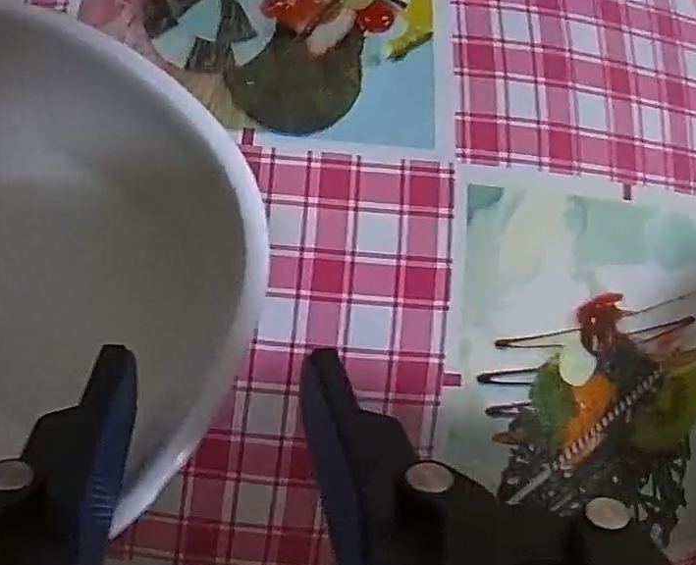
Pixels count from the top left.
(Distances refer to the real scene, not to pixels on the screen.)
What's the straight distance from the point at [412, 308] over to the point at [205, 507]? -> About 8.0 cm, straight-line.
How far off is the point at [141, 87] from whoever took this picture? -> The point at [141, 87] sits about 10.4 cm away.
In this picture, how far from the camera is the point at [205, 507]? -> That's 15.8 cm.
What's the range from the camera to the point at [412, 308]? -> Maybe 16.9 cm.
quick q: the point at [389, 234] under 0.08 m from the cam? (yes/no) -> No
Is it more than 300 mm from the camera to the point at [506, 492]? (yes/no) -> No
